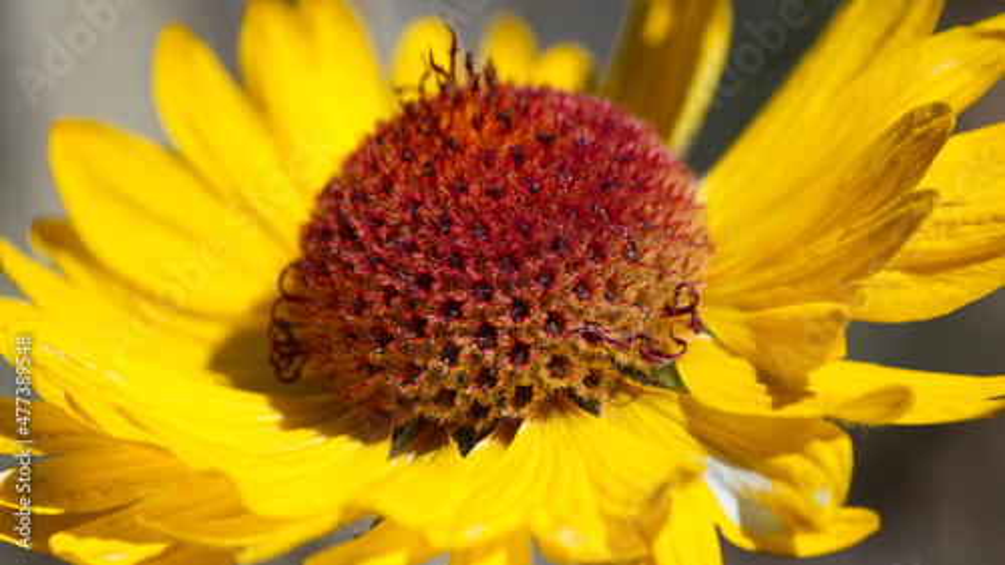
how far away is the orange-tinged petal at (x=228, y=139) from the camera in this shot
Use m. Estimated at 0.109 metres.
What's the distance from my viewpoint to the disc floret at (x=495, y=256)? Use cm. The camera is 8.4 centimetres from the disc floret at (x=495, y=256).
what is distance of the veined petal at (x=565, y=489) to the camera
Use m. Roughly 0.076 metres from the viewpoint.
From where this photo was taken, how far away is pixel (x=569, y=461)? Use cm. Around 7.9 centimetres.
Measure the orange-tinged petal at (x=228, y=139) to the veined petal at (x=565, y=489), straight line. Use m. Just about 0.046 metres.
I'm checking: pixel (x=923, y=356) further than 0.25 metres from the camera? no
